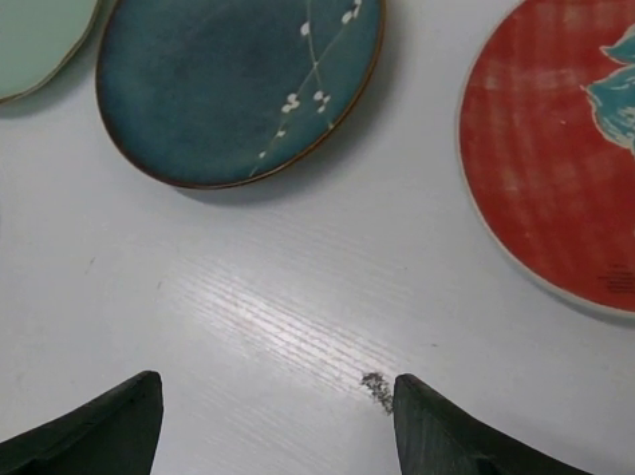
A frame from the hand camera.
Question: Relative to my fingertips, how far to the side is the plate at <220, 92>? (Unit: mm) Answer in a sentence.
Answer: Compared with the fingertips, the plate at <220, 92> sits off to the side by 50 mm left.

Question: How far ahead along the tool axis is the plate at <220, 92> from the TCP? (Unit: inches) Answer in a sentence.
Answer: Counting only the direction the gripper points, the plate at <220, 92> is ahead of the jaw tips by 11.2 in.

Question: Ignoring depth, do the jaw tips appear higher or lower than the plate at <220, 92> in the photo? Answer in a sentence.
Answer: The jaw tips are lower in the photo.

